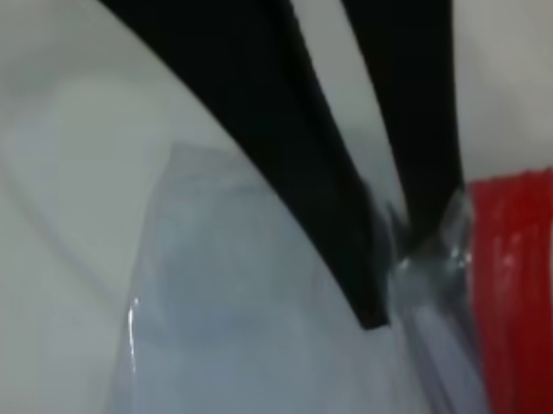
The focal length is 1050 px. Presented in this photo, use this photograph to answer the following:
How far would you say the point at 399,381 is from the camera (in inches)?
11.53

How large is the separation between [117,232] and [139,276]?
1.8 centimetres

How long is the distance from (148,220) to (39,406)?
6.9cm

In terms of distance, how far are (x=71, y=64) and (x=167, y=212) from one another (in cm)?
7.4

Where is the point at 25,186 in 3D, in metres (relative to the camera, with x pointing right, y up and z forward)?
(-0.086, 0.007, 0.357)

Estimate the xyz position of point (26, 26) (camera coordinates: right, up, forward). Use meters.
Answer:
(-0.092, 0.067, 0.388)

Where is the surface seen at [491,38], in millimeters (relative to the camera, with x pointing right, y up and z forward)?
(64, 50, 334)

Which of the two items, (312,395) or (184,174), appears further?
(184,174)

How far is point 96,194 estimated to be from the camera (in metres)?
0.348

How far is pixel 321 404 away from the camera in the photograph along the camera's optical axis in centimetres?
29.6

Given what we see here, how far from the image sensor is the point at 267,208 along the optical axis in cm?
32.7

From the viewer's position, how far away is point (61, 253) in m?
0.341

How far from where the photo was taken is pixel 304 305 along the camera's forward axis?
0.310 meters

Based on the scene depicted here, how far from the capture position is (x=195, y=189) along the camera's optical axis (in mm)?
338

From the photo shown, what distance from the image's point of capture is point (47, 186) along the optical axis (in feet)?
1.162

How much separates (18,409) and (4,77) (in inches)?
5.03

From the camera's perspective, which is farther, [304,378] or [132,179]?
[132,179]

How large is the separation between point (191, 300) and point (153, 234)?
0.028 m

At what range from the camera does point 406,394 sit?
0.954 ft

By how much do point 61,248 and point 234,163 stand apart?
6.3 cm

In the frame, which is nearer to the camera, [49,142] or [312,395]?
[312,395]
